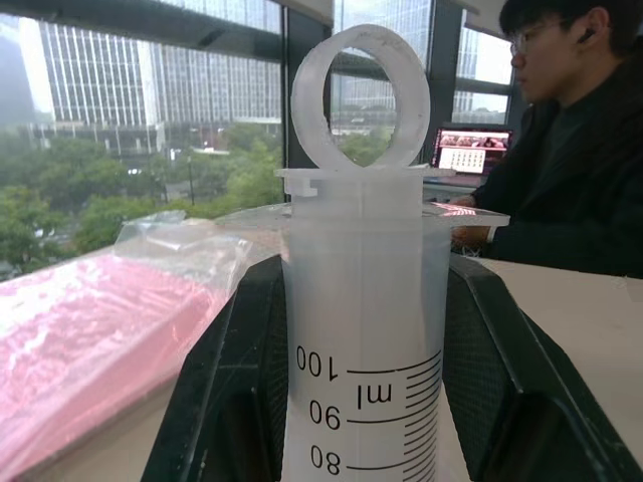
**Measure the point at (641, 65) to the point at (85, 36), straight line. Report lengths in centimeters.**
122.7

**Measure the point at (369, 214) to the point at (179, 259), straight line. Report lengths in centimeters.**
36.7

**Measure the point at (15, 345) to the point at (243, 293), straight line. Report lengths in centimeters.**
27.5

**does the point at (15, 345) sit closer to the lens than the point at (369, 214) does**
no

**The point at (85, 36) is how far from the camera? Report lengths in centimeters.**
93.7

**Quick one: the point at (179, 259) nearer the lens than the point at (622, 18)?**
yes

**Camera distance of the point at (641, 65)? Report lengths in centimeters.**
78.9

